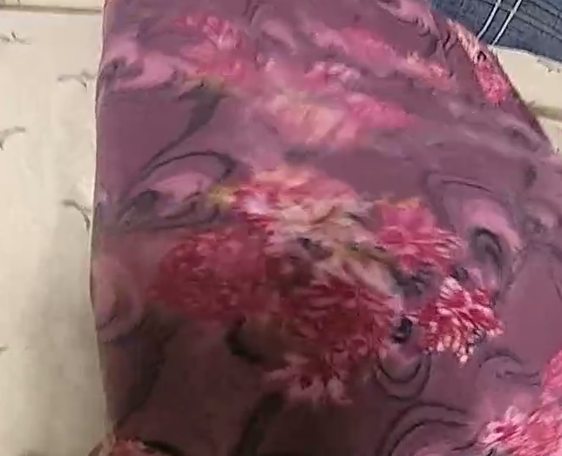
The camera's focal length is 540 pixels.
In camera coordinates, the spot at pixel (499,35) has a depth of 14.8 inches.
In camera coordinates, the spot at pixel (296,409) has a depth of 4.2 inches.
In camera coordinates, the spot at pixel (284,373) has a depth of 4.2 inches.
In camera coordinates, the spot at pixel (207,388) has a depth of 4.0 inches.
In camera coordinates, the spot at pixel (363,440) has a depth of 4.3 inches.
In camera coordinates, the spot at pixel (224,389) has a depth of 4.1 inches.
